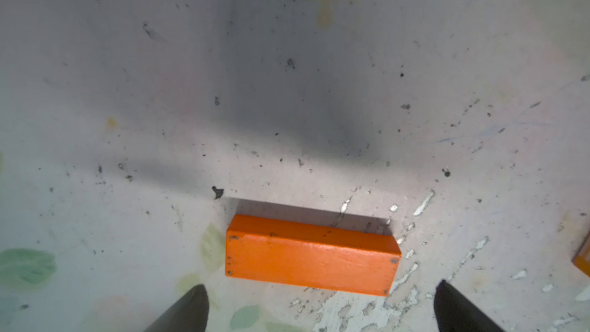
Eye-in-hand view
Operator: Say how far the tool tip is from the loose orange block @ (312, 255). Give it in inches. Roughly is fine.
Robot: 1 inch
